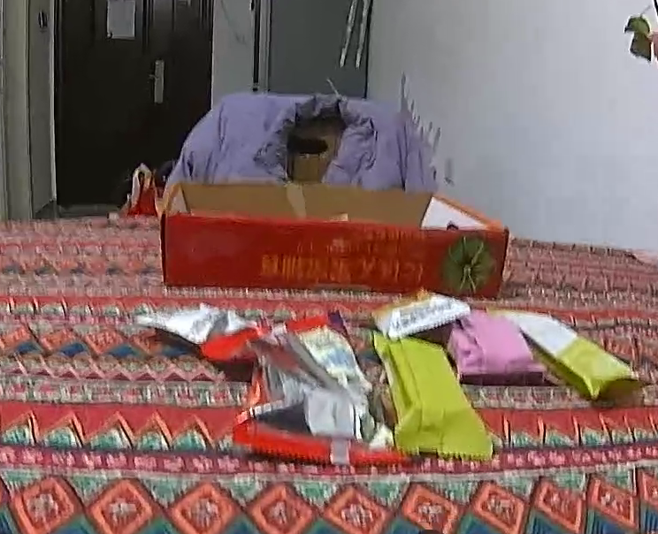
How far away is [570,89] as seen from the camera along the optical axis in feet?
4.798

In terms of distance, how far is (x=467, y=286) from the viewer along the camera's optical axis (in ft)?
2.073

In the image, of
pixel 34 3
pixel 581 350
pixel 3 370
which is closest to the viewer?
pixel 3 370

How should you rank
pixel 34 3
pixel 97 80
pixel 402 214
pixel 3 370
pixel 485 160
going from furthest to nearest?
pixel 97 80, pixel 34 3, pixel 485 160, pixel 402 214, pixel 3 370

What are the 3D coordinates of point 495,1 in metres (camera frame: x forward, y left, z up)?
(1.820, -0.513, 0.795)

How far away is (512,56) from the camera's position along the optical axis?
1.751 metres

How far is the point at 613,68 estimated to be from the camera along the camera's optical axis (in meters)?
1.273

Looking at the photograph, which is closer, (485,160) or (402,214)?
(402,214)

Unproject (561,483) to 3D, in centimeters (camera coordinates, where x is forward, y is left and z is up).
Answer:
(32.5, -12.7, -10.9)

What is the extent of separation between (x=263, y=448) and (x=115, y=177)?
190.87 inches

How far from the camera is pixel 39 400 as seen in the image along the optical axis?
357 mm

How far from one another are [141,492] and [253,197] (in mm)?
550

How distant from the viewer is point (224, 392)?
1.288ft

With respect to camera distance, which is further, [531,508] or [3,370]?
[3,370]

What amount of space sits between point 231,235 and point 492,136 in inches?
57.96

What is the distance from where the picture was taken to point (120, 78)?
464.9 cm

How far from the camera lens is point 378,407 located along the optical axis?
1.212 ft

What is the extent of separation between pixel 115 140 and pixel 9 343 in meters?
4.643

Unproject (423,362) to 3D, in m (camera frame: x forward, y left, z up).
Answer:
(0.411, -0.060, -0.059)

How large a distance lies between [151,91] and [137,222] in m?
4.213

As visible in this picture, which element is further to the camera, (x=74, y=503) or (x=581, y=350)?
(x=581, y=350)

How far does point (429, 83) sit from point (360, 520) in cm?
232.3

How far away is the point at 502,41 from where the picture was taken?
179.6 centimetres
